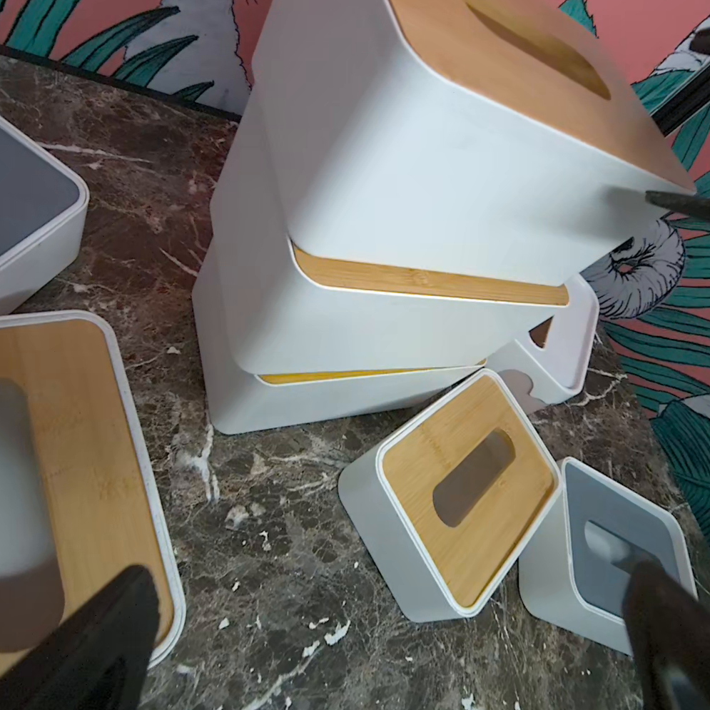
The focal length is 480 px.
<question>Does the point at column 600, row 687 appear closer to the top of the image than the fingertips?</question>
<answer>No.</answer>
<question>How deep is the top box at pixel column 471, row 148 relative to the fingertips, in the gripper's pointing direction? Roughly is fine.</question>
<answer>12 cm forward.</answer>
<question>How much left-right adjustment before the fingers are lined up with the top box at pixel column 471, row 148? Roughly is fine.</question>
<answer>That's 3 cm right.</answer>
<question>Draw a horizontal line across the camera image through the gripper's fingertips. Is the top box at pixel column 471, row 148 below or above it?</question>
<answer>The top box at pixel column 471, row 148 appears above the gripper's fingertips in the camera image.</answer>
